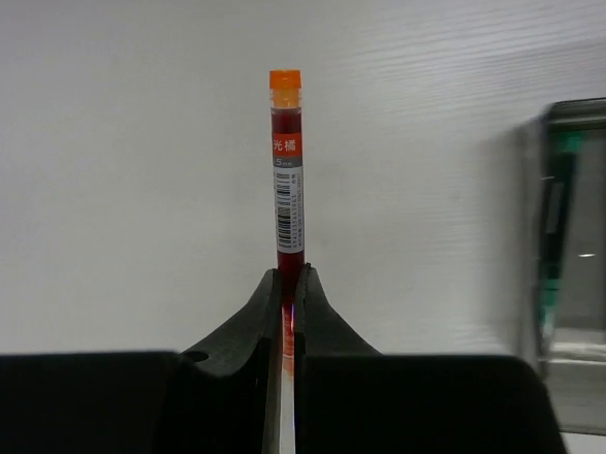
* **nearer to lens (the spot at pixel <141, 159> / the dark green pen at <554, 222>):** the dark green pen at <554, 222>
* **the red-and-white pen at <288, 181> z-depth:** 12.5 cm
* **Euclidean the dark green pen at <554, 222>–the organizer at <585, 114>:** 6.3 cm
* **the organizer at <585, 114> range from camera:** 22.4 cm
* **depth margin the spot at pixel <4, 241> over the spot at pixel <578, 1>:** 10.3 cm
* **closer to camera (the spot at pixel <87, 39> vs the spot at pixel <575, 277>):** the spot at pixel <575, 277>
* **the spot at pixel <213, 121> depth value:** 27.1 cm
